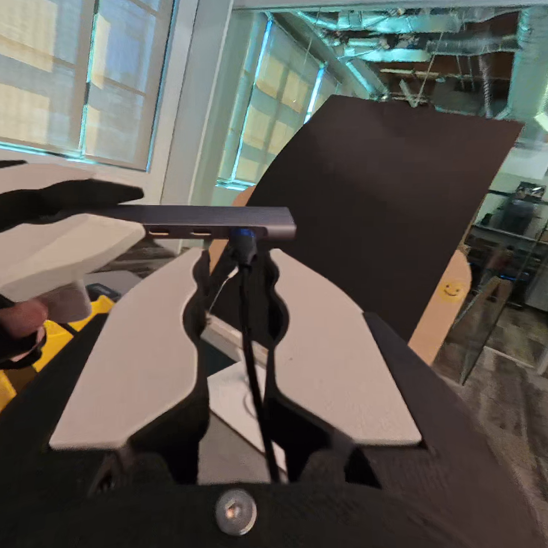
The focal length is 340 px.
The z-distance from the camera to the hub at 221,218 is fifteen centimetres.
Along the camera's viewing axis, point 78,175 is fifteen centimetres out.
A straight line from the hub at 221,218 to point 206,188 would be three hundred eighty-two centimetres long.
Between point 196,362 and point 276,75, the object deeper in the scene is point 276,75.
